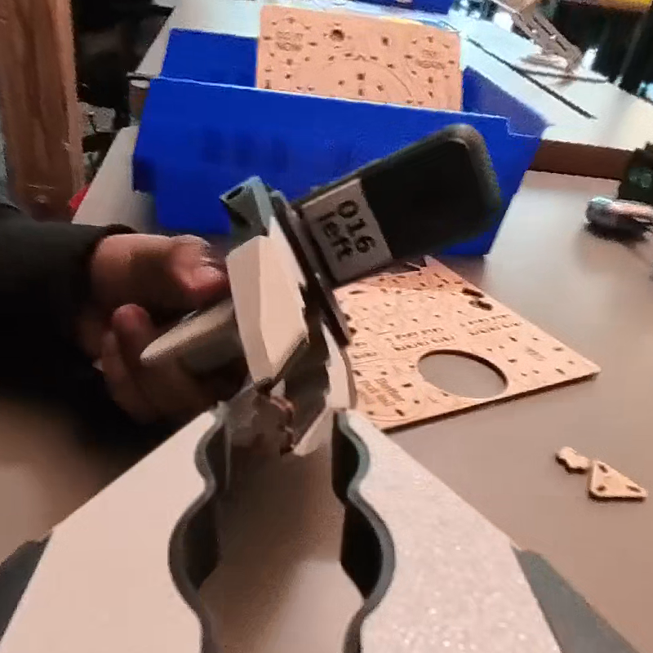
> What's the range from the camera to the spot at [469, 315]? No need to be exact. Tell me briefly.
In this image, the depth of the spot at [469, 315] is roughly 0.47 m.
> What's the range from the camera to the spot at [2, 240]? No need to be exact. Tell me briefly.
In this image, the depth of the spot at [2, 240] is roughly 0.31 m.
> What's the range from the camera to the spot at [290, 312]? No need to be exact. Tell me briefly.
In this image, the depth of the spot at [290, 312] is roughly 0.20 m.
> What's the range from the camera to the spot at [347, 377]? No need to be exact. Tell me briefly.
In this image, the depth of the spot at [347, 377] is roughly 0.26 m.
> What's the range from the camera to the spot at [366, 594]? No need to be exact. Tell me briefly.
In this image, the depth of the spot at [366, 594] is roughly 0.10 m.
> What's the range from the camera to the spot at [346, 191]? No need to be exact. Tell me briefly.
In this image, the depth of the spot at [346, 191] is roughly 0.31 m.
